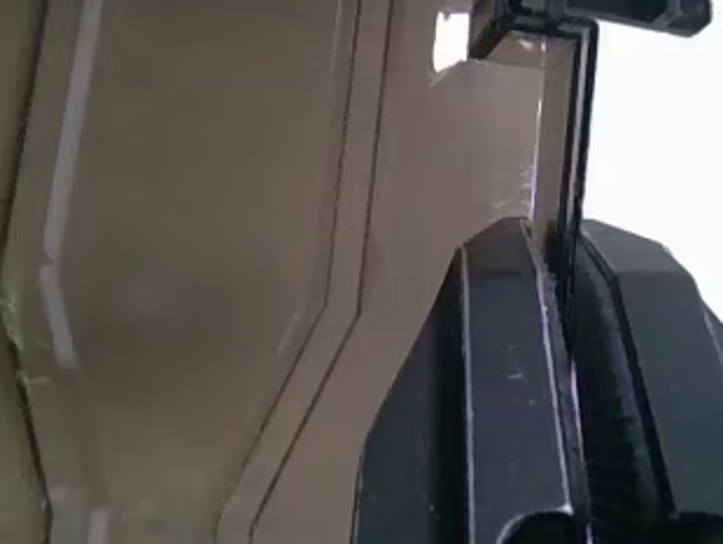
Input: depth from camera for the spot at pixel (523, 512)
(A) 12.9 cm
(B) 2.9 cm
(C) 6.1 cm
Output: C
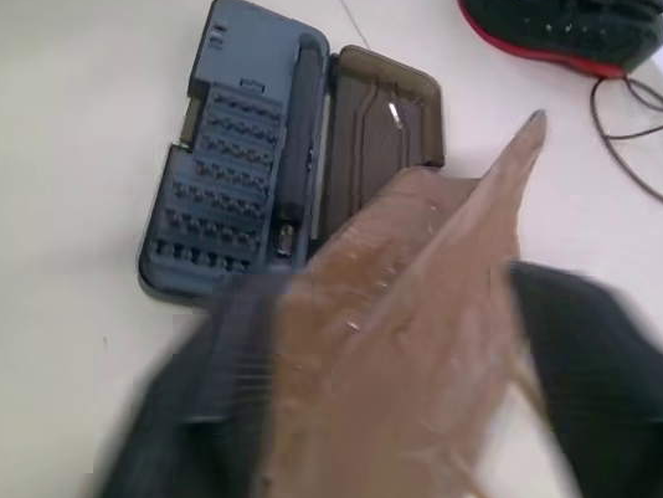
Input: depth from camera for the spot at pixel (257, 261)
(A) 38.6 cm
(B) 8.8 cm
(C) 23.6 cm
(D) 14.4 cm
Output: C
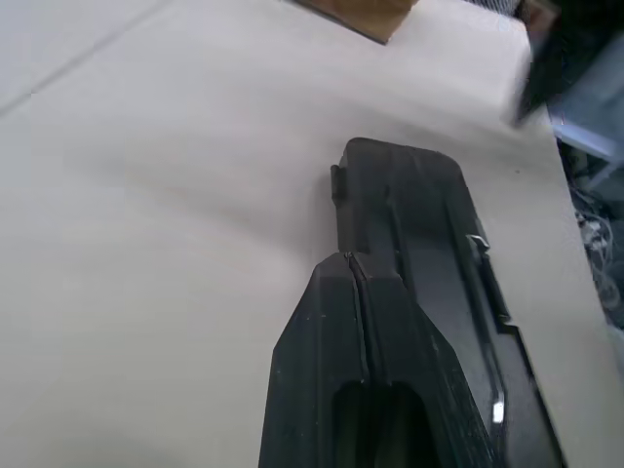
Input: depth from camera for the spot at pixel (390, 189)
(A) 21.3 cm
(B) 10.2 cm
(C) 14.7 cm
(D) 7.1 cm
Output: A
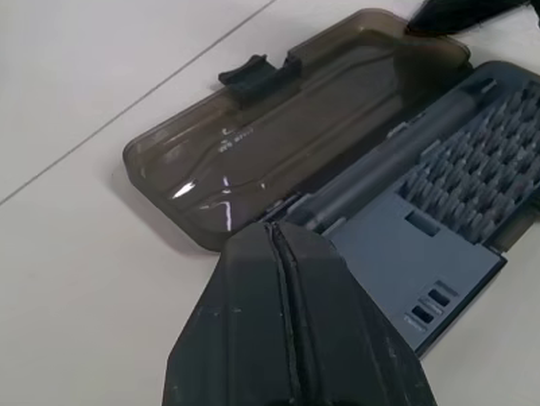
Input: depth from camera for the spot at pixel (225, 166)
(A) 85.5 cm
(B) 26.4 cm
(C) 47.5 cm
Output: B
